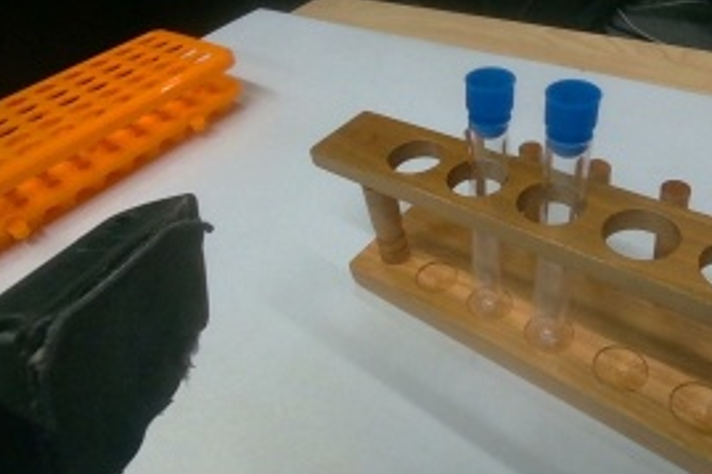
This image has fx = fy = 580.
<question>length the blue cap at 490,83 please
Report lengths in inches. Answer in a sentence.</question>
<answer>It's about 1 inch long.</answer>
